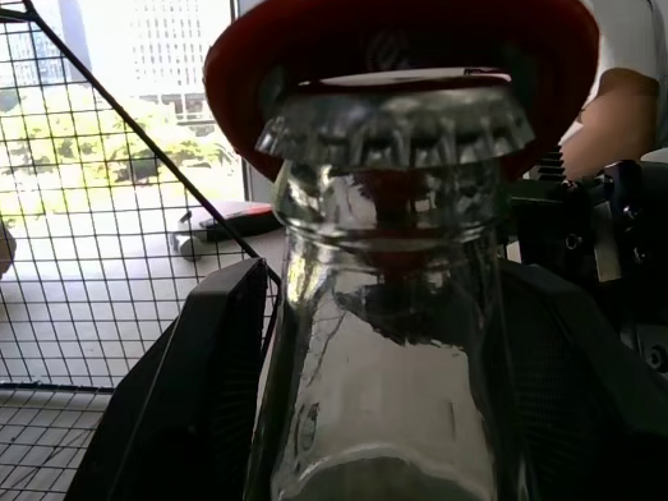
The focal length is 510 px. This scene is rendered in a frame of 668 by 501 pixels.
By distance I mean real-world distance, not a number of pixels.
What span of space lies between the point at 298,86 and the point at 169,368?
0.133ft

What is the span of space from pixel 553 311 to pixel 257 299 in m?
0.045

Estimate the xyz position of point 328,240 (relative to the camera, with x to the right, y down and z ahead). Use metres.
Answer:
(-0.001, -0.001, 0.070)

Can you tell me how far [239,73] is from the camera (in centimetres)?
6.3

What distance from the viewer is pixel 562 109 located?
68 mm

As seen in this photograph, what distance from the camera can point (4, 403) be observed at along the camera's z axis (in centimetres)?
27.5

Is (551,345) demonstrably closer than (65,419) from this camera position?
Yes

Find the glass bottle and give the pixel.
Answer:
(385, 353)

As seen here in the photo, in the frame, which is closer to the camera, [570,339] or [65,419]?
[570,339]

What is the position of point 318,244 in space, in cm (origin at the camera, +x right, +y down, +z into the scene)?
(-0.2, -0.1, 7.1)

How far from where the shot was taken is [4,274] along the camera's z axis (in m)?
0.424

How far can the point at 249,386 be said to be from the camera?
0.074 meters

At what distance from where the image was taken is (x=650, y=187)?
0.131 m

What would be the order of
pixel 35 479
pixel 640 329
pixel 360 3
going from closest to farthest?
pixel 360 3, pixel 640 329, pixel 35 479

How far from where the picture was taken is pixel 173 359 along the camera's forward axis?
0.067m

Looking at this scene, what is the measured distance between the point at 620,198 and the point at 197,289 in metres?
0.112

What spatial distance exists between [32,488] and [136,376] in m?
0.206

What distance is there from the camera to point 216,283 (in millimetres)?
80
